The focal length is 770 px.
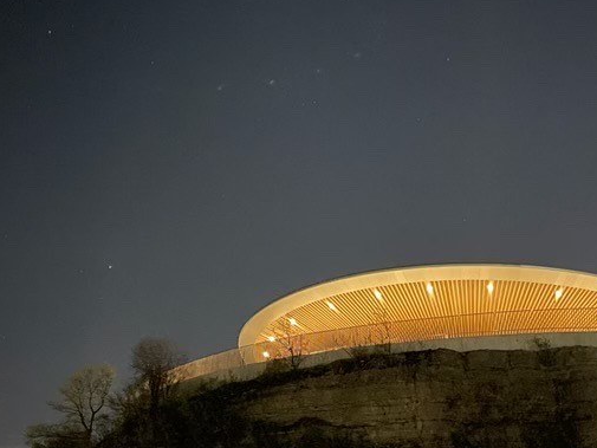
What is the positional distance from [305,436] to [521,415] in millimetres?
4690

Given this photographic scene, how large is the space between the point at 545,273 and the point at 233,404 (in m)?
10.3

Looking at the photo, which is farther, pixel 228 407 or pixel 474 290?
pixel 474 290

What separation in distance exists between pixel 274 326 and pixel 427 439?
1117 centimetres

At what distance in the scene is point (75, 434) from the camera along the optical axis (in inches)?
915

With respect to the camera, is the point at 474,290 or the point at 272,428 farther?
the point at 474,290

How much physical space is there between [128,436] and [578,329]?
39.3 ft

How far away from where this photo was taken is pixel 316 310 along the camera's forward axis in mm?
25416

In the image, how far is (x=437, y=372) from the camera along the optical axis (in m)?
16.9

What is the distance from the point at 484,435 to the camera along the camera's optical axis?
15978mm

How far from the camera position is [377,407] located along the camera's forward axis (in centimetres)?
1697

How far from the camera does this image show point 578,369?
53.6ft

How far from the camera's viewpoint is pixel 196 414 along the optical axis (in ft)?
61.6

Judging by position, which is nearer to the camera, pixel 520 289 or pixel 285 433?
pixel 285 433

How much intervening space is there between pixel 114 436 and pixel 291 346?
4.98m

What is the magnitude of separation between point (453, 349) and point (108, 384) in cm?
1254

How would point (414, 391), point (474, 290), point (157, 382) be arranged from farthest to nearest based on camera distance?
point (474, 290) → point (157, 382) → point (414, 391)

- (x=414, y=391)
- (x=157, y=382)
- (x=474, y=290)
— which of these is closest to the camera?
(x=414, y=391)

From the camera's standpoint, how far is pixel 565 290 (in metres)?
23.4

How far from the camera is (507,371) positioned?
54.9ft

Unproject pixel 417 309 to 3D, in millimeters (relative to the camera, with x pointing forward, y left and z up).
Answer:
(24730, -3850, -2722)

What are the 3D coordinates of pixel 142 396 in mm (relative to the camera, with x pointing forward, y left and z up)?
(19987, 3957, -4378)

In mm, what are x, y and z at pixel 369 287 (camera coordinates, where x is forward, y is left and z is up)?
(23968, -2219, -1972)
